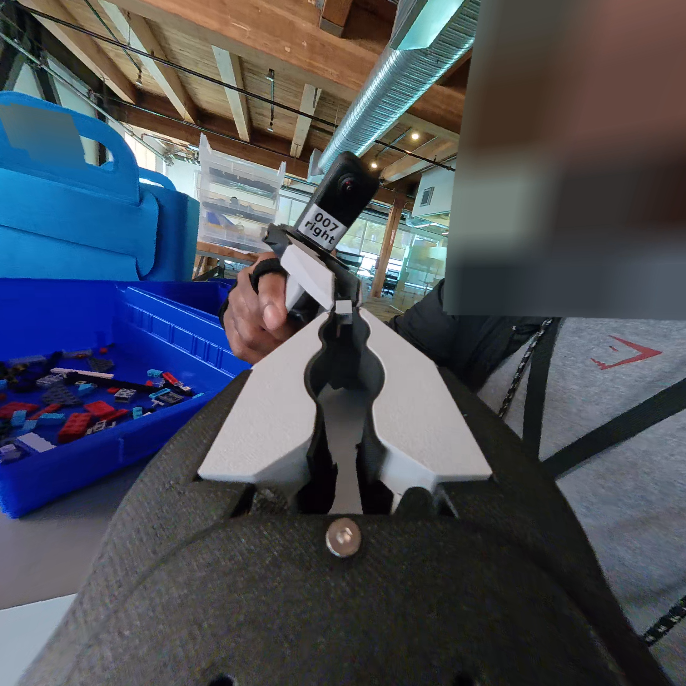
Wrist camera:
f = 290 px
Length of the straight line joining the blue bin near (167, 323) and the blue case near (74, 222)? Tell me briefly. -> Estimated: 25.0 centimeters.
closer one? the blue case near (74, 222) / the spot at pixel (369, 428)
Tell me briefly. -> The spot at pixel (369, 428) sits closer.
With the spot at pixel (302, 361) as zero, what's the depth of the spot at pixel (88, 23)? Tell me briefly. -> Roughly 387.1 centimeters farther from the camera.
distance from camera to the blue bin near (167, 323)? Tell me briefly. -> Looks like 39.6 centimeters.
